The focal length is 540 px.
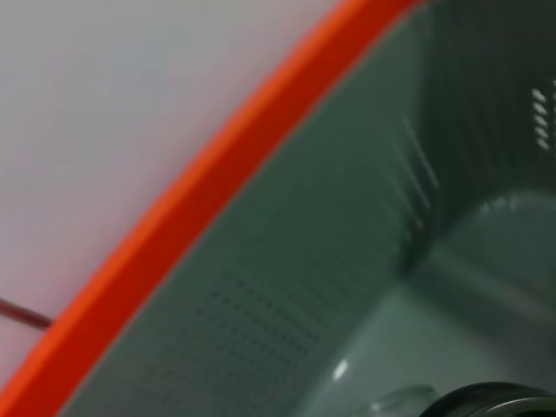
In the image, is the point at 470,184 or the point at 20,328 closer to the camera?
the point at 20,328

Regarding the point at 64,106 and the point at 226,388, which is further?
the point at 226,388

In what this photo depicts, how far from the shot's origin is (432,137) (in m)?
0.28

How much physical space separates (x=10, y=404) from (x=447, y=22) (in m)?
0.23

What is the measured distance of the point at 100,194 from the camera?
0.646ft

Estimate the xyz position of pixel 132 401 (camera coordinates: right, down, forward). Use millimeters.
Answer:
(-62, 83, 232)

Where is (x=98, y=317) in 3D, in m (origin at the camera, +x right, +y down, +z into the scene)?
(-0.066, 0.040, 0.199)

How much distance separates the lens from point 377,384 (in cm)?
32.2

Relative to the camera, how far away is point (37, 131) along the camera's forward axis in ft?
0.56

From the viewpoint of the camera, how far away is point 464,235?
1.109 feet

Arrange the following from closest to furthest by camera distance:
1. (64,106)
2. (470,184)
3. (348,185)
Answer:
(64,106) < (348,185) < (470,184)

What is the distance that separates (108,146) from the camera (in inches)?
7.48

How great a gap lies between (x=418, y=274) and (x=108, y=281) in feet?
0.68

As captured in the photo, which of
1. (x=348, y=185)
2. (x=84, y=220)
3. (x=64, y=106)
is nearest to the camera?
(x=64, y=106)

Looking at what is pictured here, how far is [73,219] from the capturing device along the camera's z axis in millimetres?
194

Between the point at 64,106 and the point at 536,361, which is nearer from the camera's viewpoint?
the point at 64,106

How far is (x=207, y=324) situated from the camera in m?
0.24

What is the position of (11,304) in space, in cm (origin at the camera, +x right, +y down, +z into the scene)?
(-9.7, 3.5, 19.8)

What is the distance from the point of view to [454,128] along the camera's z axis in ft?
0.93

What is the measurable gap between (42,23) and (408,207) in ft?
0.69

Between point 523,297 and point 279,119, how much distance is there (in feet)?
0.61

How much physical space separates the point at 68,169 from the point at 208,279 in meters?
0.07
